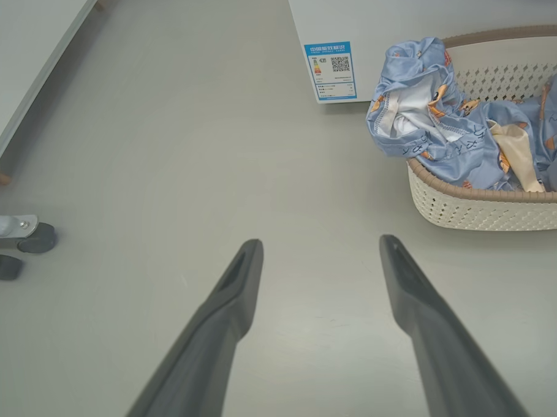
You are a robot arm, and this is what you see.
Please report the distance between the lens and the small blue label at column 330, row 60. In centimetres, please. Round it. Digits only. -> 45
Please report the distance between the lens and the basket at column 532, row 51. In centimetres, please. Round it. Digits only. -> 37
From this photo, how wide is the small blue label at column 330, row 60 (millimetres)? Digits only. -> 65
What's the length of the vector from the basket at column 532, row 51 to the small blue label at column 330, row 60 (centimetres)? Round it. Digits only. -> 26
